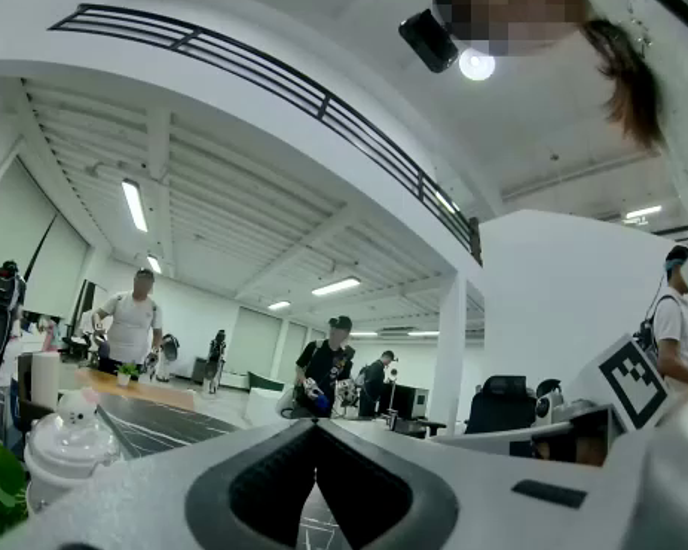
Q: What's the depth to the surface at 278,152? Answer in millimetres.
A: around 1519 mm
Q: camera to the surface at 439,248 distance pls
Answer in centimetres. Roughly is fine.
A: around 240 cm
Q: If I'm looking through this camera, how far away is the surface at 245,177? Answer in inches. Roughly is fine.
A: around 82 in
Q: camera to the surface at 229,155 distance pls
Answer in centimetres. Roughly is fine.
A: around 183 cm
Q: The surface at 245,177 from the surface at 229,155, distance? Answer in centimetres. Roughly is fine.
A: around 29 cm
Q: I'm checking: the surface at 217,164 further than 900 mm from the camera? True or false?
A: true
